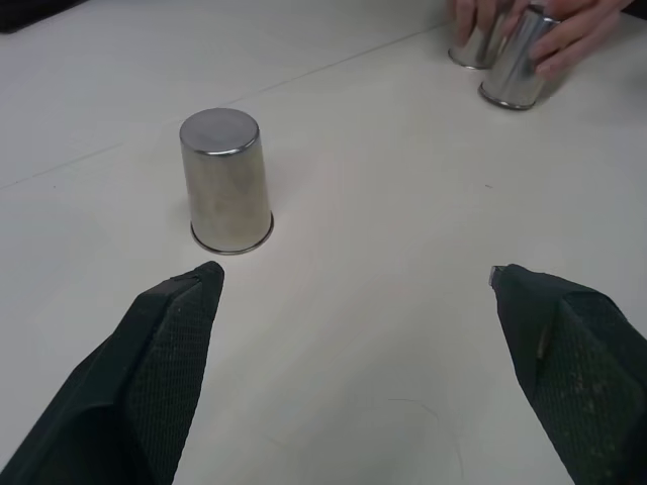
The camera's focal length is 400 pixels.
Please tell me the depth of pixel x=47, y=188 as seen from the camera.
Around 28.6 cm.

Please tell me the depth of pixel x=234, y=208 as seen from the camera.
Around 24.3 cm.

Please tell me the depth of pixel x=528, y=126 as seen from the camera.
Around 38.1 cm.

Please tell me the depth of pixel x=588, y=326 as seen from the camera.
Around 6.6 cm.

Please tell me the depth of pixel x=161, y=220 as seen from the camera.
Around 27.6 cm.

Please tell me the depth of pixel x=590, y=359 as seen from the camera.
Around 6.5 cm.

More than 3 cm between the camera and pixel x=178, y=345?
Yes.

